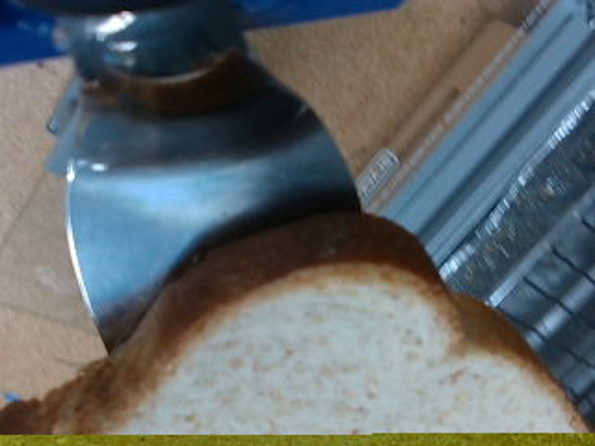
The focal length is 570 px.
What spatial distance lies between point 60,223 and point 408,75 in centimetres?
22.4

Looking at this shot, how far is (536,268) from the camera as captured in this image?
0.34m

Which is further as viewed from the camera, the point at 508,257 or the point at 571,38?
the point at 508,257

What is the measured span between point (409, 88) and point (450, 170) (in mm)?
73

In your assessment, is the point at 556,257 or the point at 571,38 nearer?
the point at 571,38

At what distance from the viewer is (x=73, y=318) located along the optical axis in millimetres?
374

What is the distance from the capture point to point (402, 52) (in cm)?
33.3

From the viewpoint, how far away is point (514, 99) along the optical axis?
0.932 ft

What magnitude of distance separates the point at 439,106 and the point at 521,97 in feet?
0.20

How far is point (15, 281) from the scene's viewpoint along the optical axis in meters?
0.35

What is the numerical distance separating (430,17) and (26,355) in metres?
0.33

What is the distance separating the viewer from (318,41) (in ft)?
1.04

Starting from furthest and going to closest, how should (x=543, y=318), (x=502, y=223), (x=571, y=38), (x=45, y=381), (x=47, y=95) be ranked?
(x=45, y=381) > (x=543, y=318) > (x=502, y=223) > (x=47, y=95) > (x=571, y=38)

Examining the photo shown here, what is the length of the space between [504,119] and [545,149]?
2.5 cm

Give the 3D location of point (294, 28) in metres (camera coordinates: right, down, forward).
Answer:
(-0.006, -0.104, 0.311)

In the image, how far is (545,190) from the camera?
0.32 meters

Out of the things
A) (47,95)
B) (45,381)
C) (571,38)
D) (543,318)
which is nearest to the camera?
(571,38)

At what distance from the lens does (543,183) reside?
0.32 meters

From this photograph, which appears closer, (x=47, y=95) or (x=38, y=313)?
(x=47, y=95)

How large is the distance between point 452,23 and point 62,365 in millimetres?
334

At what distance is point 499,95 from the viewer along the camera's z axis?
11.17 inches

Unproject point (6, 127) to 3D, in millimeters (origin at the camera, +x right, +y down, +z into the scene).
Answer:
(-158, -49, 302)

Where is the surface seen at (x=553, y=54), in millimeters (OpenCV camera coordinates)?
(119, -80, 277)
